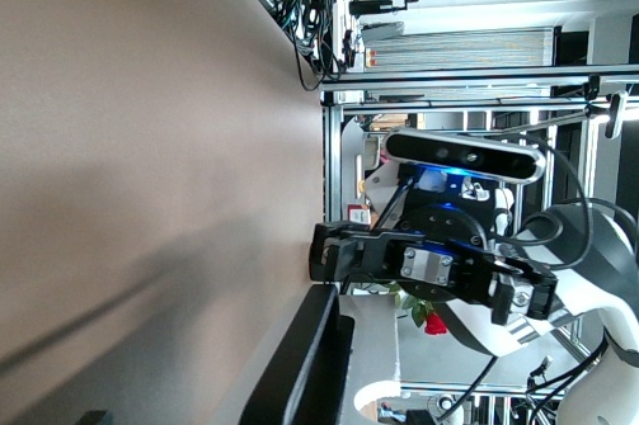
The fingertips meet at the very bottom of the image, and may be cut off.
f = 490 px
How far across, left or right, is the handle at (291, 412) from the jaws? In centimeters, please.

The off-center distance of the handle at (291, 412) from the gripper centerline is 1.0 centimeters right.

